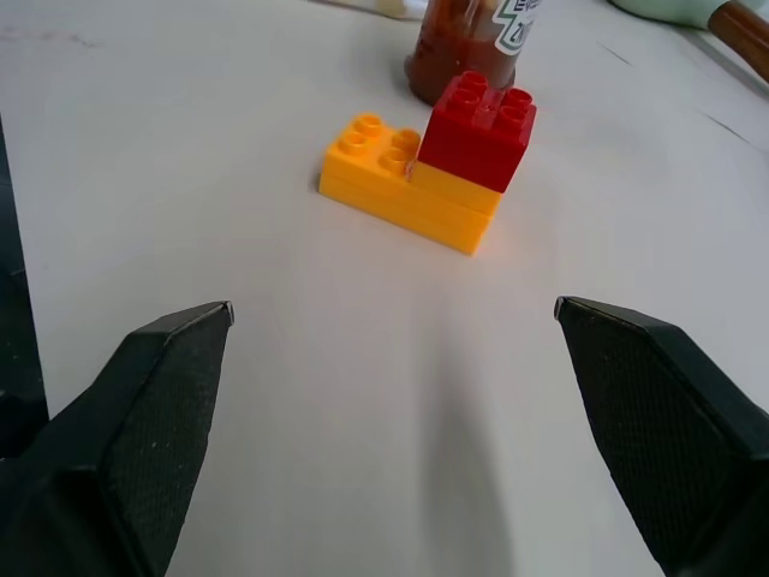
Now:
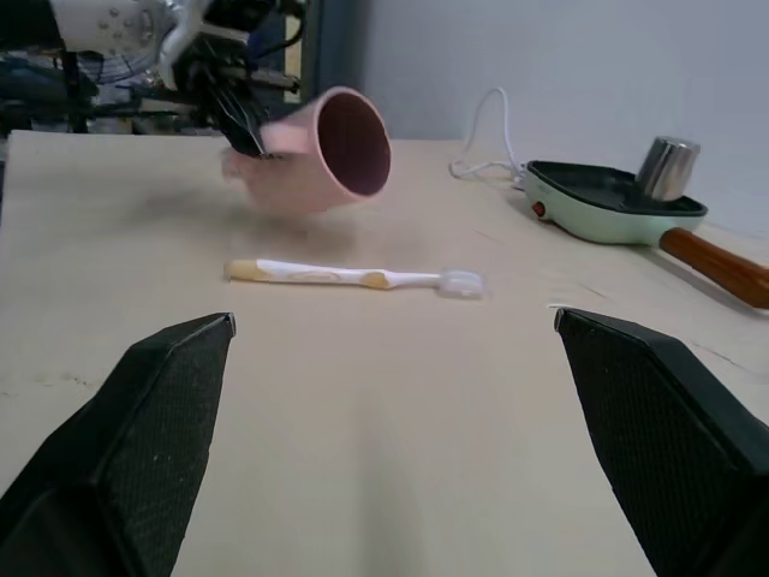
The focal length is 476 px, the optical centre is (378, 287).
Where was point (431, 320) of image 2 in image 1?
hidden
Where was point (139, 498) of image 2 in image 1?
on the gripper
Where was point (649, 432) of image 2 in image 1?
on the gripper
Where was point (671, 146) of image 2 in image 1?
out of view
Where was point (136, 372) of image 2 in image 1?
on the gripper
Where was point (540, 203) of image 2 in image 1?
out of view
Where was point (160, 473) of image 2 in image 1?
on the gripper
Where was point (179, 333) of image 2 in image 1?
on the gripper
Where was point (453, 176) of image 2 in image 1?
out of view
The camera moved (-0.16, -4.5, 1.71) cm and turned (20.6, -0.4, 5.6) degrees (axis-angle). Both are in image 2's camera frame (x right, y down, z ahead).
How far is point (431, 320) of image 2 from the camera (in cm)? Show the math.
Same point in image 1: hidden, so can't triangulate
Depth by eye ≈ 31.7 cm
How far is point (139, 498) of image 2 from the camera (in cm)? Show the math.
Same point in image 1: it moves with the camera, so can't triangulate
Depth by eye ≈ 6.1 cm
